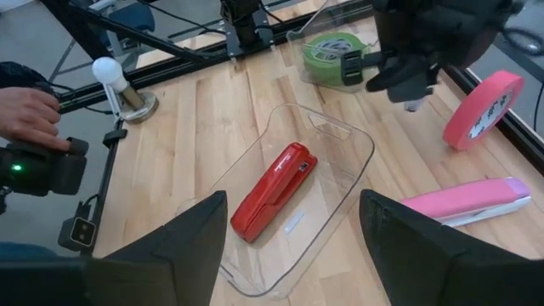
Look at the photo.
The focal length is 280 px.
(1) If the gripper were to line up with the pink tape roll at (490, 100), would it shift left or right?
Options: left | right
Solution: right
(2) how much up/down does the arm need to go, in the tool frame, to face the pink stapler at (467, 203) straight on
Options: 113mm up | 113mm down
Solution: 113mm down
(3) Q: lateral offset of the pink stapler at (467, 203) from the end effector's fingertips.
Options: 226mm to the right | 226mm to the left
Solution: 226mm to the right
(4) Along the approach vector, what's the offset from the TCP to the pink stapler at (467, 203)?
Options: 409mm | 189mm
Solution: 189mm
